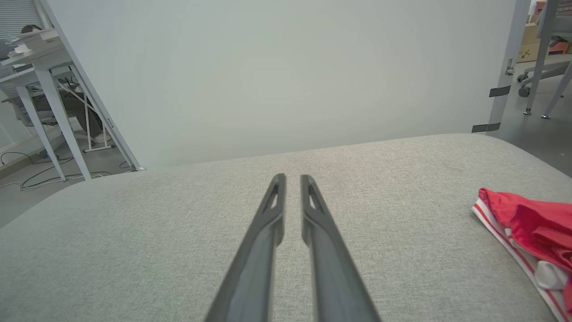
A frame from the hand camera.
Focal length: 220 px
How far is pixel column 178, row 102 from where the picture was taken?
694 mm

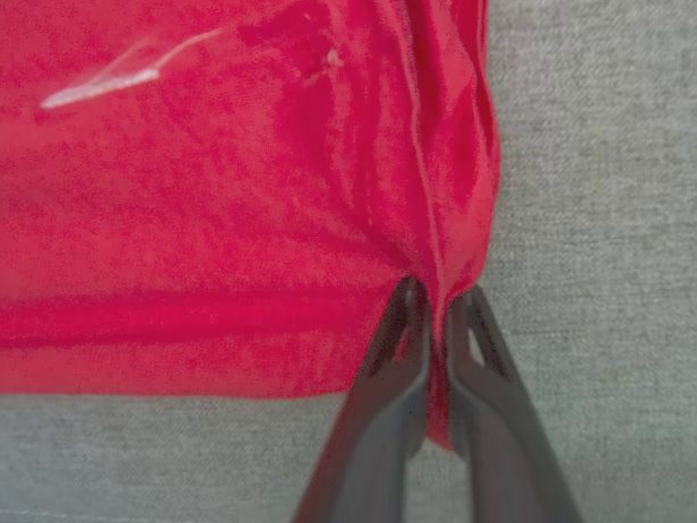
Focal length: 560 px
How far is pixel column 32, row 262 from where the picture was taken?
134 mm

